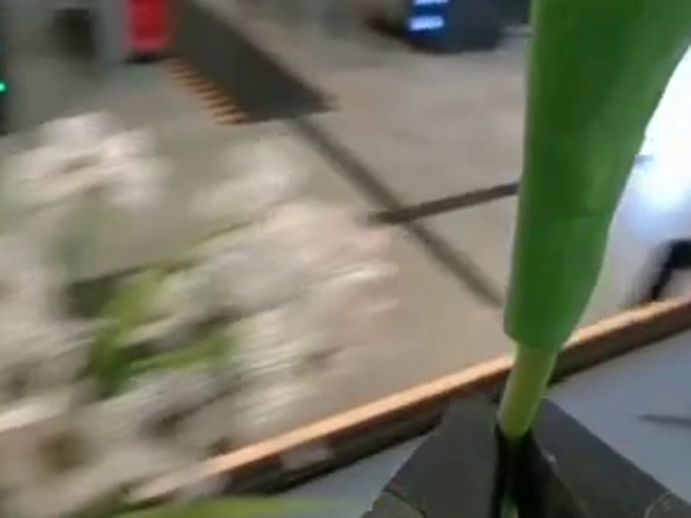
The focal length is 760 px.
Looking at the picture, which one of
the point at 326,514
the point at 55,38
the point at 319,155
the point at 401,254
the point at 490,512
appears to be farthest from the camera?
the point at 55,38

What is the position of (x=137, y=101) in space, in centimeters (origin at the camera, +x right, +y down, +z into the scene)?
(-74.0, -56.2, 288.3)

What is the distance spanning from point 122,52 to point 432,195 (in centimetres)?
137.1

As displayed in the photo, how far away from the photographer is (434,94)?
3.297m

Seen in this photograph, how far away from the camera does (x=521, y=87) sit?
3.505 meters

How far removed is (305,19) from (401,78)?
0.670 m

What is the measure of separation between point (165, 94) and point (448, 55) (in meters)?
1.428

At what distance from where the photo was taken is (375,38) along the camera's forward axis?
3730mm

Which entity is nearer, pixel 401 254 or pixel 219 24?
pixel 401 254

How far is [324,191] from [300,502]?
2097mm

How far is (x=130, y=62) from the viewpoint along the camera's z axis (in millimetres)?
3138

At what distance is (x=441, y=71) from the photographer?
352.4 cm

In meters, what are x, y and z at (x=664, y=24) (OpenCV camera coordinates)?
(0.029, -0.021, 0.067)

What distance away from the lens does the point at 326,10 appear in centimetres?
393.9

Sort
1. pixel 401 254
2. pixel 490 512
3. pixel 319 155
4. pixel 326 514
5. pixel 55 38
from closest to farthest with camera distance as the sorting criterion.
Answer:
pixel 490 512 → pixel 326 514 → pixel 401 254 → pixel 319 155 → pixel 55 38

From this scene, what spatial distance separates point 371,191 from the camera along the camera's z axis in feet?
8.460

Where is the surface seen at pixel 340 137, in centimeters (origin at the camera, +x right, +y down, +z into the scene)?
(-0.7, -44.9, 287.4)

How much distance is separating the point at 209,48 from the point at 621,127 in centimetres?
345.8

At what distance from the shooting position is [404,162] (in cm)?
276.9

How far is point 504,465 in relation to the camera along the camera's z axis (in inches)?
3.30

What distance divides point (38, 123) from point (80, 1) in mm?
633

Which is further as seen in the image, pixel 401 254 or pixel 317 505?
pixel 401 254

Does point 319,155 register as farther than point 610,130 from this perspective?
Yes
